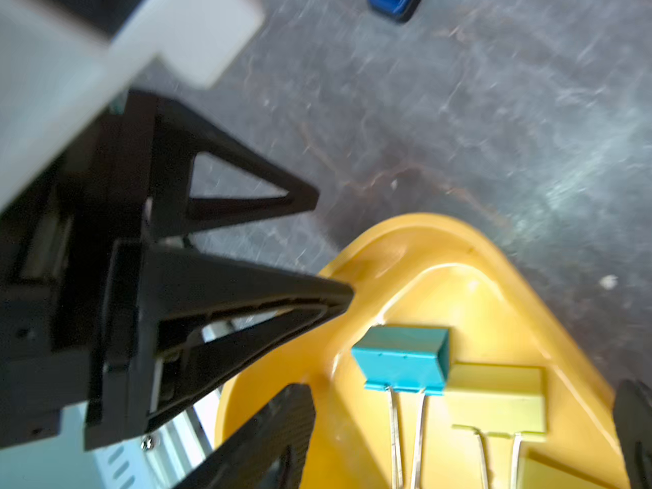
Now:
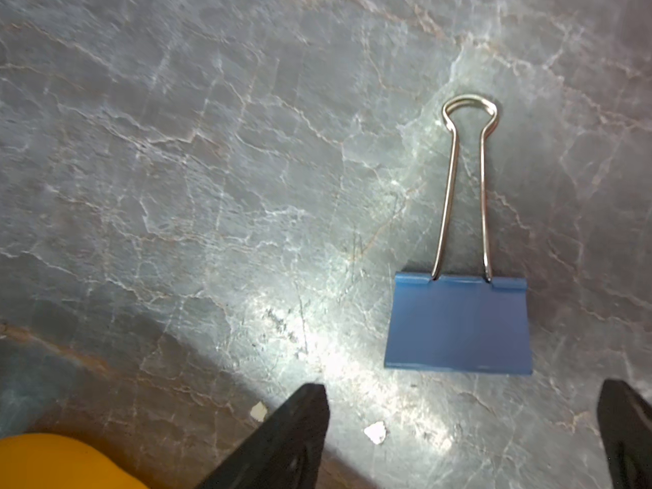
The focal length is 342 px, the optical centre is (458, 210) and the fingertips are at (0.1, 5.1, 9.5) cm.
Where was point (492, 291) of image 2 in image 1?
out of view
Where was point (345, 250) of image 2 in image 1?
out of view
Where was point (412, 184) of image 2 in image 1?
out of view
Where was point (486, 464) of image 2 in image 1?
out of view
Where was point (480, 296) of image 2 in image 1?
out of view
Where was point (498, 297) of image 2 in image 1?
out of view
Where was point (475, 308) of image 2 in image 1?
out of view
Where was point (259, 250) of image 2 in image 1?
[630, 168]
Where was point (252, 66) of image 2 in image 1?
[649, 54]
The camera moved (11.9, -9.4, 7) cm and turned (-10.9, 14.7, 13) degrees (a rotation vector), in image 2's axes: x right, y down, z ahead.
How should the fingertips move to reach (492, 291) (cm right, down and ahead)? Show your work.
In image 1: out of view, so can't triangulate
Estimated depth ~ 13.3 cm
Right of the camera ~ 1.3 cm
Down from the camera ~ 2.9 cm
Offset = (right, down, depth) - fingertips = (1.3, 2.9, 13.3) - (0.1, 5.1, 9.5) = (1.2, -2.2, 3.8) cm
Is that point where the fingertips would close? no
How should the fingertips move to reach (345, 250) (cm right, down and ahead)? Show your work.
In image 1: out of view, so can't triangulate
Estimated depth ~ 13.9 cm
Right of the camera = (x - centre x) * depth / focal length = (345 - 458) * 13.9 / 342 = -4.6 cm
Down from the camera = (y - centre y) * depth / focal length = (250 - 210) * 13.9 / 342 = 1.6 cm
Offset = (right, down, depth) - fingertips = (-4.6, 1.6, 13.9) - (0.1, 5.1, 9.5) = (-4.7, -3.5, 4.4) cm
Is that point where the fingertips would close? no
